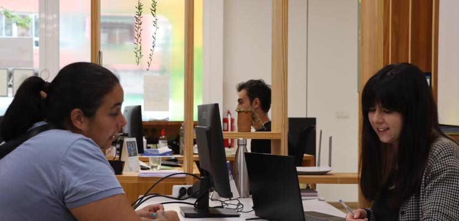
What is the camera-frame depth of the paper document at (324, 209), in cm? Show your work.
Opposite edges: (303, 206), (345, 213)
Real size parallel to the image plane: about 22.6 cm
Size in pixels = sqrt((345 - 303)^2 + (213 - 206)^2) = 43 px
Focal length: about 540 px
Distance from the camera = focal length * real size / size in pixels = 540 * 22.6 / 43 = 283.8 cm
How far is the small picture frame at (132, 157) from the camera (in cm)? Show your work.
Opposite edges: (127, 137), (132, 172)
Real size parallel to the image plane: about 24.0 cm
Size in pixels = sqrt((132 - 127)^2 + (172 - 137)^2) = 35 px
Distance from the camera = focal length * real size / size in pixels = 540 * 24.0 / 35 = 370.3 cm
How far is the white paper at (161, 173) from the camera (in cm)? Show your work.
Opposite edges: (138, 173), (183, 172)
Real size parallel to the image plane: about 27.9 cm
Size in pixels = sqrt((183 - 138)^2 + (173 - 172)^2) = 45 px
Distance from the camera = focal length * real size / size in pixels = 540 * 27.9 / 45 = 334.8 cm
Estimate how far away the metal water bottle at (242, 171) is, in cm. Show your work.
Opposite edges: (240, 138), (243, 197)
Real size parallel to the image plane: about 34.9 cm
Size in pixels = sqrt((243 - 240)^2 + (197 - 138)^2) = 59 px
Distance from the camera = focal length * real size / size in pixels = 540 * 34.9 / 59 = 319.4 cm
